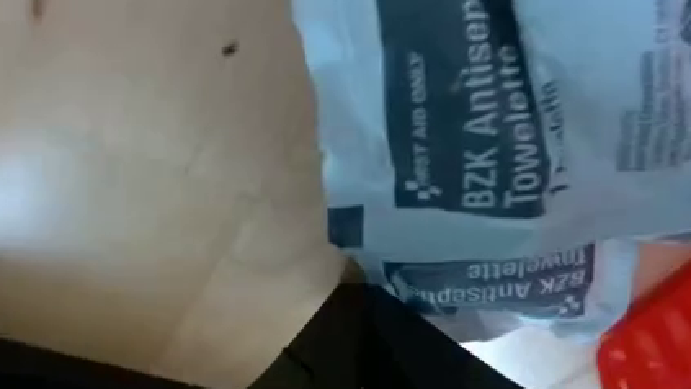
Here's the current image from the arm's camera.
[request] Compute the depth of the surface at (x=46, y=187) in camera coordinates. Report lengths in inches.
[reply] About 3.2 in from the camera.
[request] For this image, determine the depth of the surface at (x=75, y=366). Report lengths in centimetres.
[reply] The depth is 10.7 cm.
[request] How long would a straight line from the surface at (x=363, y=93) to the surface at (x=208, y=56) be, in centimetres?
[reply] Around 2.2 cm.
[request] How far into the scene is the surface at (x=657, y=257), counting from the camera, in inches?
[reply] Depth: 4.5 in.
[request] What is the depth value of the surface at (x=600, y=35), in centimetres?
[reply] Depth: 6.7 cm.
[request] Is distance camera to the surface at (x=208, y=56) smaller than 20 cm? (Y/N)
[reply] Y
